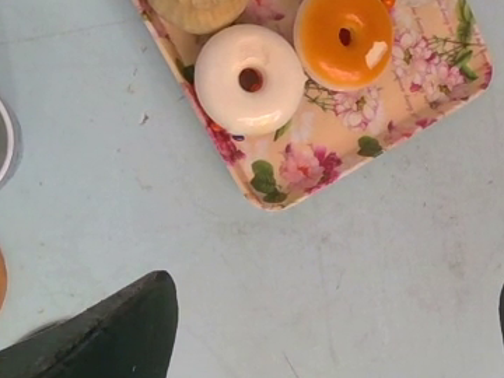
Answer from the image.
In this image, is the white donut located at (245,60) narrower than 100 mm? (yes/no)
yes

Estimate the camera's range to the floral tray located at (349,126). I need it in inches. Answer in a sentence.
Looking through the camera, the floral tray located at (349,126) is about 16.9 in away.

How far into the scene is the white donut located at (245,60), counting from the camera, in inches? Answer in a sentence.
Looking through the camera, the white donut located at (245,60) is about 14.7 in away.

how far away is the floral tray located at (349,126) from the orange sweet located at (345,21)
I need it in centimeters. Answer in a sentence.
distance from the orange sweet located at (345,21) to the floral tray located at (349,126) is roughly 7.4 cm

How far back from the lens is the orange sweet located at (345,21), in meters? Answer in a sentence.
The orange sweet located at (345,21) appears at a camera distance of 0.390 m.

